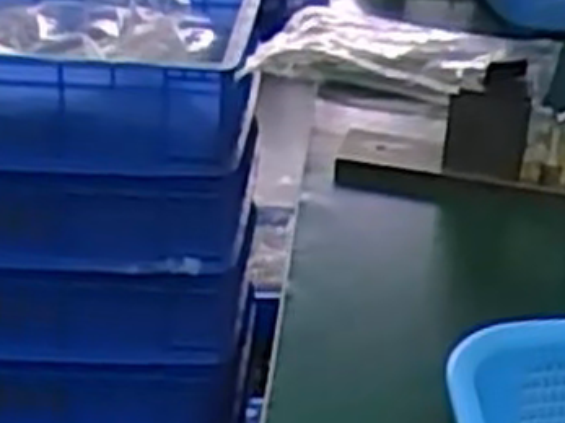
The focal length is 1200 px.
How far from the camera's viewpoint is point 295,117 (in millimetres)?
2522

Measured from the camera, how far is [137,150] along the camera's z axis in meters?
1.135

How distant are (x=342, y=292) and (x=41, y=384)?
2.041ft

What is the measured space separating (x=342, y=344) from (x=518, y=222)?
0.564 feet

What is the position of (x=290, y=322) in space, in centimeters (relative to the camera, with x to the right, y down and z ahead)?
(0.5, 6.1, 66.4)

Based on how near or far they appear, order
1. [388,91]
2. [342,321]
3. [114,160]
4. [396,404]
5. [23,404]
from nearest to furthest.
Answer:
1. [396,404]
2. [342,321]
3. [388,91]
4. [114,160]
5. [23,404]

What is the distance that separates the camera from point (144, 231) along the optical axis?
1156 mm

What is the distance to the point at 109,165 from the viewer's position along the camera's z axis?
3.745 ft

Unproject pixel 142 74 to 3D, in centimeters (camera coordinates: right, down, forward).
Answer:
(-12.5, -12.5, 109.9)

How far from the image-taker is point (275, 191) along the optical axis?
8.177 feet

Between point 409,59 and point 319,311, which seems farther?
point 409,59

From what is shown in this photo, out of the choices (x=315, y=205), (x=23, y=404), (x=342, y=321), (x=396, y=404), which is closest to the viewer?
(x=396, y=404)

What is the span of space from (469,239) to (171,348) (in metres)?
0.539

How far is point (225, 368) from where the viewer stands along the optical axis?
4.049ft

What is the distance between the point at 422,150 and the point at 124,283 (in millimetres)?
445

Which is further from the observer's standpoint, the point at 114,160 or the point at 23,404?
the point at 23,404

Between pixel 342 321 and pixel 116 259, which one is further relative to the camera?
pixel 116 259

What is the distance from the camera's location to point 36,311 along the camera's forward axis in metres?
1.216

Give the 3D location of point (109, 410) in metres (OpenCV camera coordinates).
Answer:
(-0.172, 0.201, 1.258)

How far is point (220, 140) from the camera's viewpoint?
3.741ft

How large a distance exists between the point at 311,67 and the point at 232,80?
106 millimetres

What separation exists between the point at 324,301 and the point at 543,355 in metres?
0.195

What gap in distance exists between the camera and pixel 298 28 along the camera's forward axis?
1.104 m
